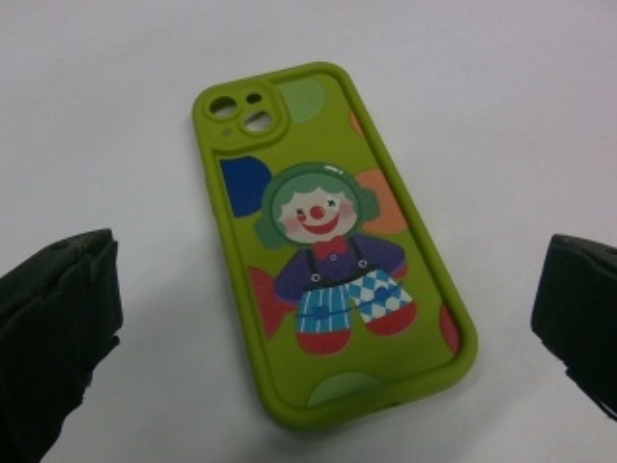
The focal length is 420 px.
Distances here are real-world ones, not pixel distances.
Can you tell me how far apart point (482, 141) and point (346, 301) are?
4.04 inches

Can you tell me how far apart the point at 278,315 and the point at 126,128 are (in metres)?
0.12

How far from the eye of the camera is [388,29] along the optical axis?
0.23 metres

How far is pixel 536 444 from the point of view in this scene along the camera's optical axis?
137mm

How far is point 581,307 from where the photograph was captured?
0.223 ft

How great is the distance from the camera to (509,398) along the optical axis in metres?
0.14

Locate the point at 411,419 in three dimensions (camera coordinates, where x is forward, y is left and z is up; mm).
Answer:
(140, -34, -62)

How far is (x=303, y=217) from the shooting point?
0.16 metres

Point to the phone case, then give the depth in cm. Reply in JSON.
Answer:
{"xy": [326, 240], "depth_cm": 15.8}

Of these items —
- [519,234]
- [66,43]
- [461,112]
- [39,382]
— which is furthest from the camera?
[66,43]

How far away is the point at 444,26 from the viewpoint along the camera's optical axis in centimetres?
22.9

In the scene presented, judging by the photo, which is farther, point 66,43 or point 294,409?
point 66,43

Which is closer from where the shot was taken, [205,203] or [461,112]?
[205,203]

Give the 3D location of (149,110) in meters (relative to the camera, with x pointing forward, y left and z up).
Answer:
(0.203, 0.079, 0.060)

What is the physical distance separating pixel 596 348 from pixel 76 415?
0.500 ft

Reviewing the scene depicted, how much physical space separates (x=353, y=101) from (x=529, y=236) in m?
0.09

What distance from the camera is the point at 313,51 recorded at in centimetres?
22.1

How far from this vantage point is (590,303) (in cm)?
6.6
